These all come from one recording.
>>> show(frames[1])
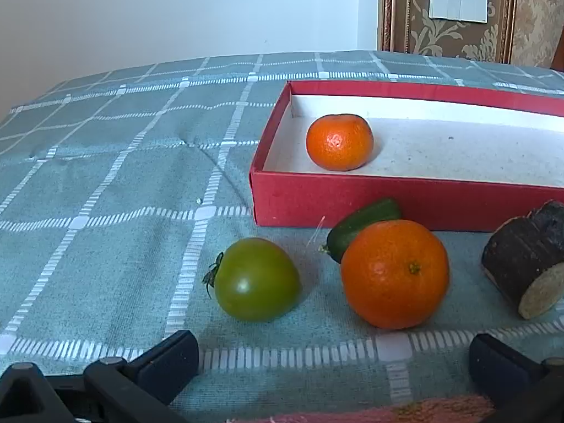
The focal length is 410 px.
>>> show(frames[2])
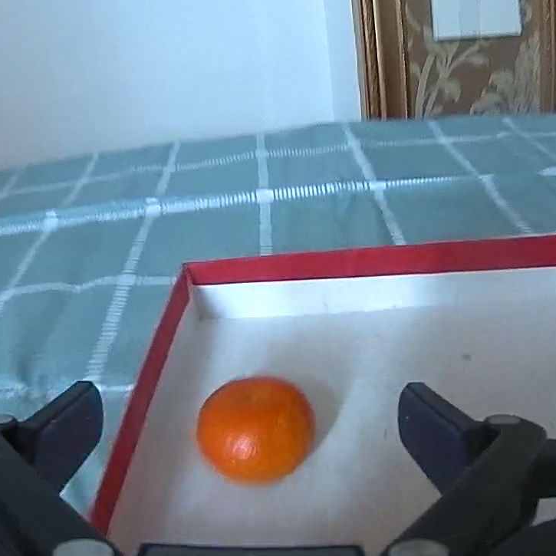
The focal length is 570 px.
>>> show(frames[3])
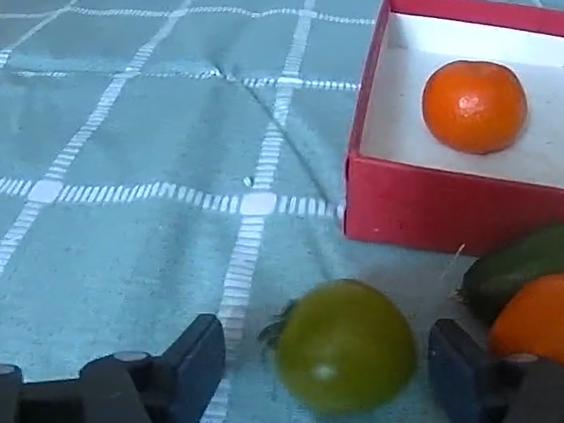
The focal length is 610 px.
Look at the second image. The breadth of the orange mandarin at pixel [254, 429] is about 2 in.
